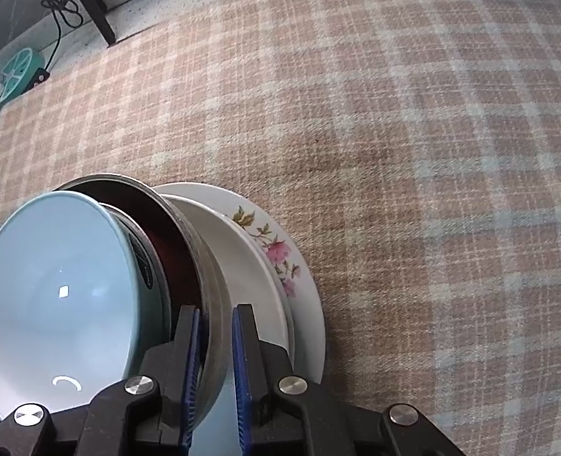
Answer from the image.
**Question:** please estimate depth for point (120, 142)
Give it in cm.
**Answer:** 29.2cm

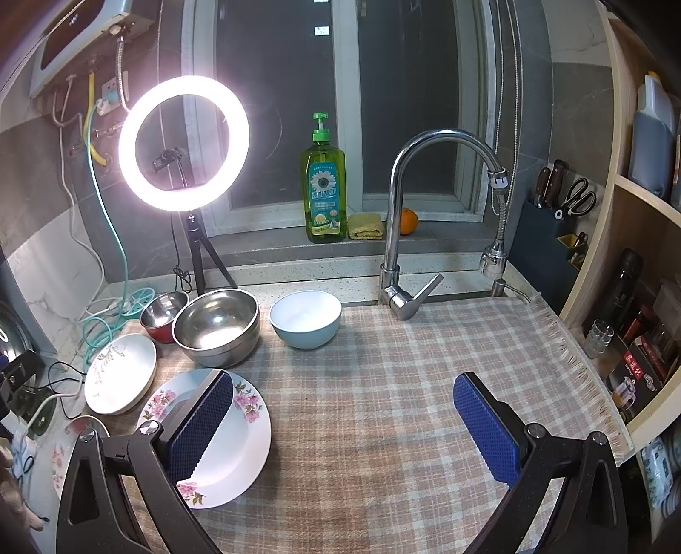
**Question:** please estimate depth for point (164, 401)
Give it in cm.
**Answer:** 29.2cm

